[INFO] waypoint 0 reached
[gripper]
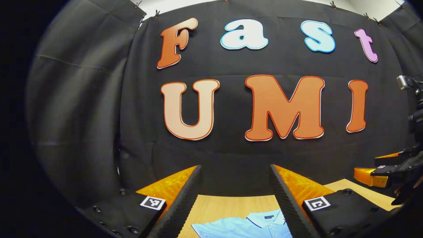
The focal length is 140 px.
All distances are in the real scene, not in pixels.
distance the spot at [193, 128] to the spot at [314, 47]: 816 millimeters.
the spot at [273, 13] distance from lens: 584 millimeters.
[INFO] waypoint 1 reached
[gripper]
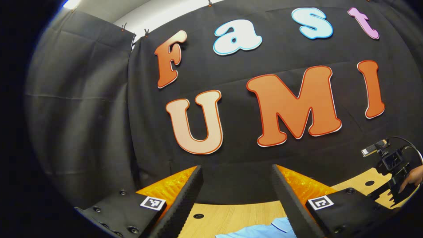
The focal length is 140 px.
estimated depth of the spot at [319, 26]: 428 millimeters.
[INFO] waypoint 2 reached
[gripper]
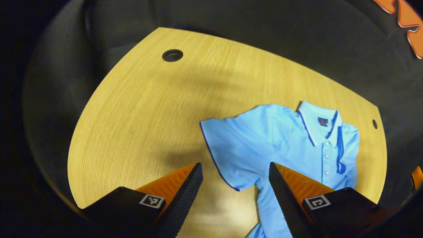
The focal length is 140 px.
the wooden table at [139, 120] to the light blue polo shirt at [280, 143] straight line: 285 millimeters.
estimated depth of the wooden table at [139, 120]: 257 millimeters.
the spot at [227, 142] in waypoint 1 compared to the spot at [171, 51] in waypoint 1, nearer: The spot at [227, 142] in waypoint 1.
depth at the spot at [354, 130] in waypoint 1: 390 millimeters.
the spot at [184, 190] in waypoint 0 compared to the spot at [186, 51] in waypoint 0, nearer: The spot at [184, 190] in waypoint 0.
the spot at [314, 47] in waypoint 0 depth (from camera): 523 millimeters.
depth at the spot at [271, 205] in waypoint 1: 551 millimeters.
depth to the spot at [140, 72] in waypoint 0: 757 millimeters.
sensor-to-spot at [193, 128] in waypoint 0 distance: 673 millimeters.
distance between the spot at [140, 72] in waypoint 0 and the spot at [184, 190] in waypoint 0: 864 millimeters.
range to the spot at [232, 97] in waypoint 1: 605 millimeters.
